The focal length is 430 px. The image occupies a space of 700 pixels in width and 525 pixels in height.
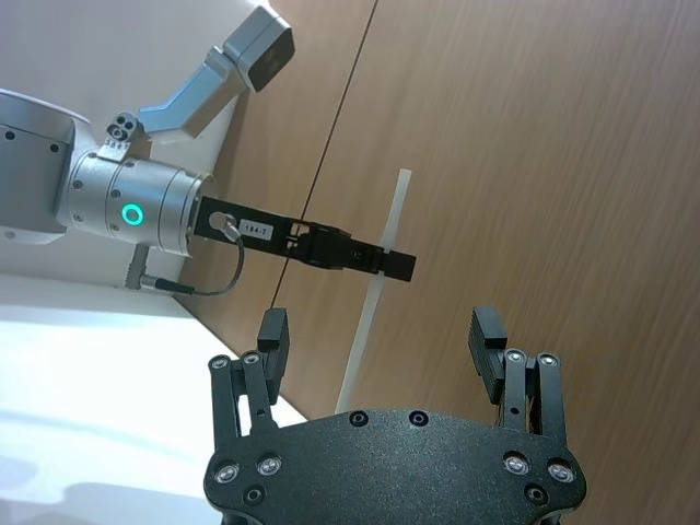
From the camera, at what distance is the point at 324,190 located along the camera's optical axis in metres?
0.860

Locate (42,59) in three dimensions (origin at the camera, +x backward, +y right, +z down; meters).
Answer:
(-0.919, -0.669, -0.437)

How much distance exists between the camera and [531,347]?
20.03 inches

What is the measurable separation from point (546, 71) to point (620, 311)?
1.032 feet

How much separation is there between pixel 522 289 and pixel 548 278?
3.4 cm

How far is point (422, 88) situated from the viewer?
70.4 cm

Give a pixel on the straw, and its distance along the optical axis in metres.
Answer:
[377, 289], 0.312 metres

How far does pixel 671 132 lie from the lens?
0.440 m

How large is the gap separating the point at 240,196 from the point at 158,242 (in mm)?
880

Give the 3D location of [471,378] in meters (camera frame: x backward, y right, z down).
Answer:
(-0.555, 0.155, 0.152)

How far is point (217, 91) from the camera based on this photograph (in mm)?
276

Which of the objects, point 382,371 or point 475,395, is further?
point 382,371

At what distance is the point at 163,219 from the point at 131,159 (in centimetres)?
4.6

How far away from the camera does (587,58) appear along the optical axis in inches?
20.18

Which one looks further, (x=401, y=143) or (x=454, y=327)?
(x=401, y=143)

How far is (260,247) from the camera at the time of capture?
27.2 centimetres

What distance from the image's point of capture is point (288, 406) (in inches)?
30.36

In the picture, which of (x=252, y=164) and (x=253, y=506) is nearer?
(x=253, y=506)
